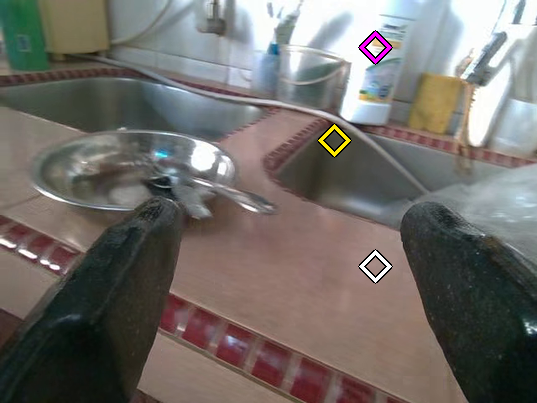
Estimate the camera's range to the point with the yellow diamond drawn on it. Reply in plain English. 56.8 centimeters, roughly.
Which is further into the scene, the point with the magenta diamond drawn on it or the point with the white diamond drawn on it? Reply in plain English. I'd go with the point with the magenta diamond drawn on it.
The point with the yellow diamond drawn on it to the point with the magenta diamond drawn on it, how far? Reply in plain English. I'd say 15.2 centimeters.
